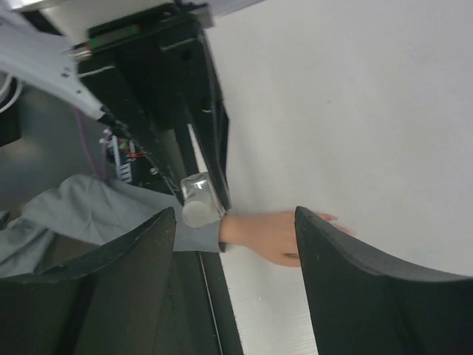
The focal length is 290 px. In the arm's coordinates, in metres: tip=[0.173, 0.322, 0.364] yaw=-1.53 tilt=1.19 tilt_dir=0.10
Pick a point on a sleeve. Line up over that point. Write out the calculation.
Sleeve: at (92, 211)
Going straight down, the gripper lands at: (272, 253)
Error right in the image ≈ -0.309 m
Error up in the image ≈ 0.075 m
Image right, in the arm's axes = (cos(yaw), sin(yaw)) = (cos(-1.53), sin(-1.53)) = (0.041, -0.999)
Image up, in the arm's axes = (-sin(yaw), cos(yaw)) = (0.999, 0.041)
Move = error right · image right + error up · image up = -0.309 · (0.041, -0.999) + 0.075 · (0.999, 0.041) = (0.062, 0.312) m
New position = tip + move = (0.173, 0.322) + (0.062, 0.312) = (0.235, 0.634) m
Distance to move = √(0.062² + 0.312²) = 0.318 m
Lined up before the move (within 0.02 m)? 0.318 ≥ 0.02, so no
